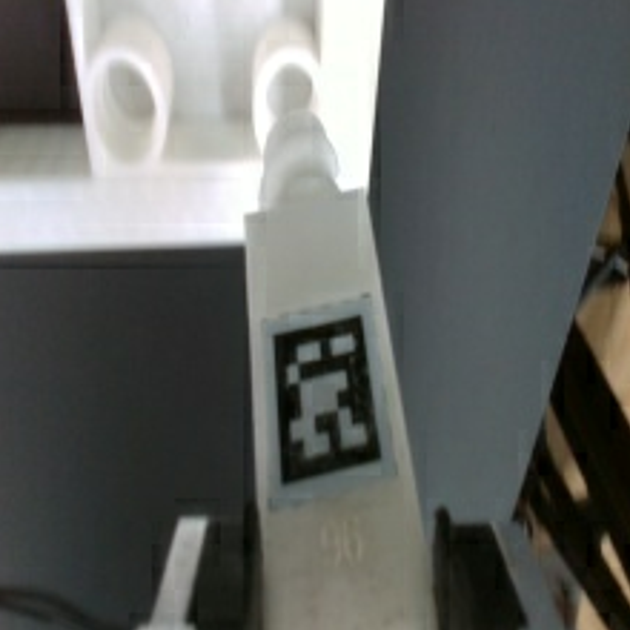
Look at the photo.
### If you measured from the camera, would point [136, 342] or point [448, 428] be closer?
Should be point [136, 342].

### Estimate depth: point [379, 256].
Somewhere near 26.0 centimetres.

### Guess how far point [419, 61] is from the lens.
Maybe 22.3 centimetres.

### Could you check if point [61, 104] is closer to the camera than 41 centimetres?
yes

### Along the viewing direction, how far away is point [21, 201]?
It's roughly 19.4 centimetres from the lens.

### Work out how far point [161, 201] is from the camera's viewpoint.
The camera is 20.2 centimetres from point [161, 201].

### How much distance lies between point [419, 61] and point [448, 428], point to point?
Around 15.5 centimetres, point to point.

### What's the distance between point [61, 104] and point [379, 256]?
approx 16.6 centimetres

